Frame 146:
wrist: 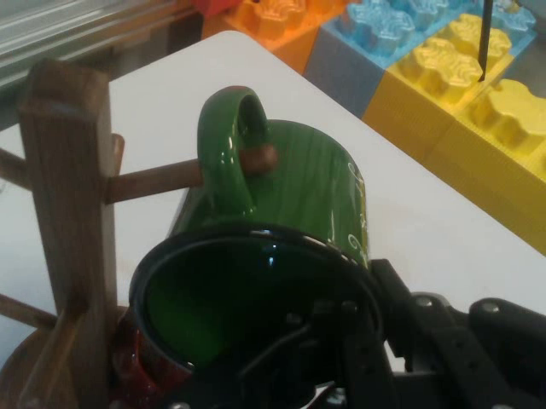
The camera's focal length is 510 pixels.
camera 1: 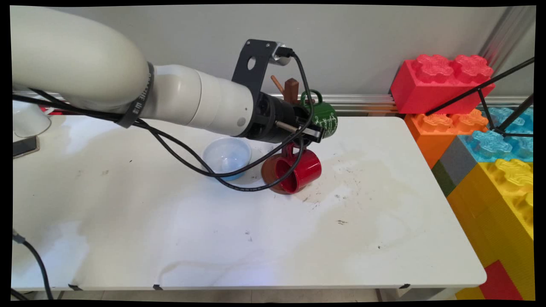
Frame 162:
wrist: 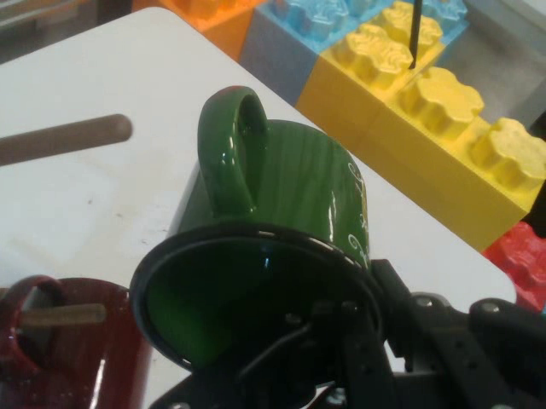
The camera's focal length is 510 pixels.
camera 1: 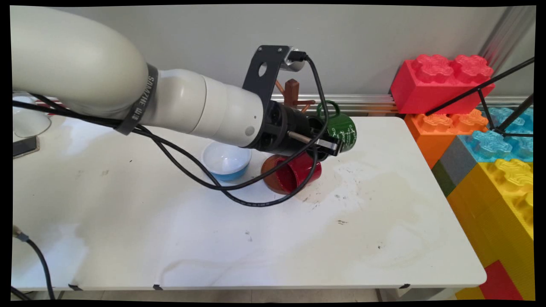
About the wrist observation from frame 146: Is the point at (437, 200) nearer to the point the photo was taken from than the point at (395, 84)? Yes.
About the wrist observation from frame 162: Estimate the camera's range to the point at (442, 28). Roughly 45.3 inches.
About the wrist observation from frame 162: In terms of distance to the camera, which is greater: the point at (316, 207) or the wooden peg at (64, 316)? My answer is the wooden peg at (64, 316).
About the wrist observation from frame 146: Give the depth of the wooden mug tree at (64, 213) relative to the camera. Close to 7.4 inches.
